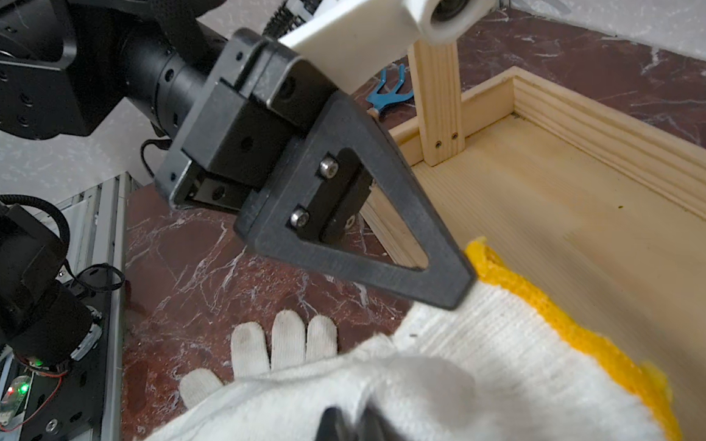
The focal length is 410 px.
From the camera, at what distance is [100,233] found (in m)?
0.556

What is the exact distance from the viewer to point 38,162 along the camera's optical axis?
607mm

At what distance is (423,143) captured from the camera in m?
0.455

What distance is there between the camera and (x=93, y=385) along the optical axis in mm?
378

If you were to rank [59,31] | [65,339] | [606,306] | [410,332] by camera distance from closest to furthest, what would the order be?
1. [410,332]
2. [59,31]
3. [606,306]
4. [65,339]

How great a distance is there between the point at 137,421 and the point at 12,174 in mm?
467

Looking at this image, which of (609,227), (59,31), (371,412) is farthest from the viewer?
(609,227)

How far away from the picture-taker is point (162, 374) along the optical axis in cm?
37.7

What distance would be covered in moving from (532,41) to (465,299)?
1.935ft

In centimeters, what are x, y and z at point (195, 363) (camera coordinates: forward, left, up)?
(37.6, 14.2, -11.8)

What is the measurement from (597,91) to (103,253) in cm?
63.9

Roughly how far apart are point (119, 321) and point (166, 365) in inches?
3.76

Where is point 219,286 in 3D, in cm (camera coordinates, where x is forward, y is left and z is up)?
(43.2, 14.0, -6.3)

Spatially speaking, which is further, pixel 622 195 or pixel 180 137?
pixel 622 195

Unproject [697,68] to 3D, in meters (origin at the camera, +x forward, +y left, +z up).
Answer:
(0.465, -0.392, 0.162)

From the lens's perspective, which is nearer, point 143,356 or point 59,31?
point 59,31

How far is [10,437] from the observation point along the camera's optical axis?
0.369m

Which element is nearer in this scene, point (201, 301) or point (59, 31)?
point (59, 31)

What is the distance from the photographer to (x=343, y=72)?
0.164 metres

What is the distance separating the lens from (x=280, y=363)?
0.347 m

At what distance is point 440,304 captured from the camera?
0.138 metres

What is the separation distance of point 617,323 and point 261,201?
0.897 feet

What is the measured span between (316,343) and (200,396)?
10.3 centimetres
